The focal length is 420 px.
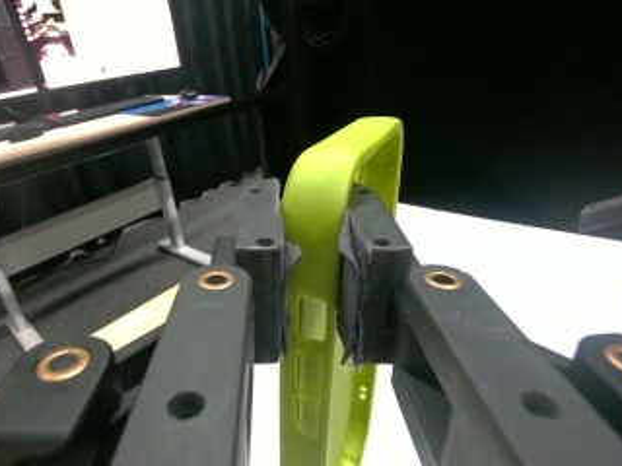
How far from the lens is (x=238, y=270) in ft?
0.26

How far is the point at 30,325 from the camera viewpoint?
1.54 metres

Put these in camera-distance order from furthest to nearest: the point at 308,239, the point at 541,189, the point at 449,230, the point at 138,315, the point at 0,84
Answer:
the point at 0,84, the point at 541,189, the point at 449,230, the point at 138,315, the point at 308,239

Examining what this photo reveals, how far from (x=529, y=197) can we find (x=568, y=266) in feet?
2.39

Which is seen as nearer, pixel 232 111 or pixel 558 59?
pixel 558 59

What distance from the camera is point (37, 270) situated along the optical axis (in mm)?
1907

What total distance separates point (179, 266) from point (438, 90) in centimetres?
131.3

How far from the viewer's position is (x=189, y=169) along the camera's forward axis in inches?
98.60

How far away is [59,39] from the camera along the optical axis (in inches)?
56.27

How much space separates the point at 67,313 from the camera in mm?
1632

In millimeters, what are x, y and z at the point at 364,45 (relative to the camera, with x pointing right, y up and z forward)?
(171, 610, 1382)

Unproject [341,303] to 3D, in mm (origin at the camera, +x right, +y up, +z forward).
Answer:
(7, -17, 99)

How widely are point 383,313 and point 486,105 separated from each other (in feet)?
4.07

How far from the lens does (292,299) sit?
10.4 centimetres

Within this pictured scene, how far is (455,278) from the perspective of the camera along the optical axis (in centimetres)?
8.0

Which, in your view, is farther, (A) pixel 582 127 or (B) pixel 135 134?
(B) pixel 135 134

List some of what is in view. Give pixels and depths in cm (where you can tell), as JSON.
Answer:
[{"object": "desk", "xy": [84, 127]}, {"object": "case", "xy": [329, 199], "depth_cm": 10.0}]

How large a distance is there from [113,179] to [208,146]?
2.339 ft
